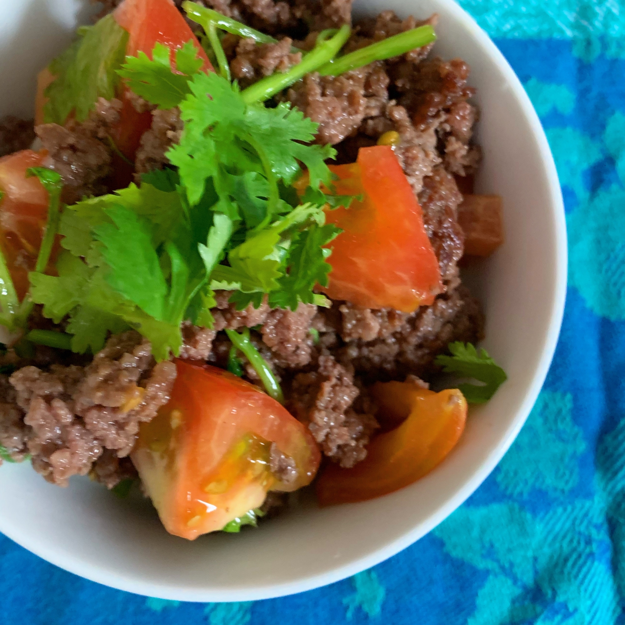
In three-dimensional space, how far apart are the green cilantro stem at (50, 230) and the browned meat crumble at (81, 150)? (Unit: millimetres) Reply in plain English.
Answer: From the green cilantro stem at (50, 230) to the browned meat crumble at (81, 150) it is 20 mm.
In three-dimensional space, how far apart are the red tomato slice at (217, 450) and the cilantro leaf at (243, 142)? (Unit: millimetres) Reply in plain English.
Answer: From the red tomato slice at (217, 450) to the cilantro leaf at (243, 142) it is 68 mm.
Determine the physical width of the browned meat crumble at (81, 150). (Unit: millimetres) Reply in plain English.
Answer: To grasp the browned meat crumble at (81, 150), the gripper must open about 18 mm.
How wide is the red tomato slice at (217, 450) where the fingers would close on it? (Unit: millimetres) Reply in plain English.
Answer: The red tomato slice at (217, 450) measures 36 mm across.
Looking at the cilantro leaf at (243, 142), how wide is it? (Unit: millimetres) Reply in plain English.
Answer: From the image, the width of the cilantro leaf at (243, 142) is estimated at 31 mm.
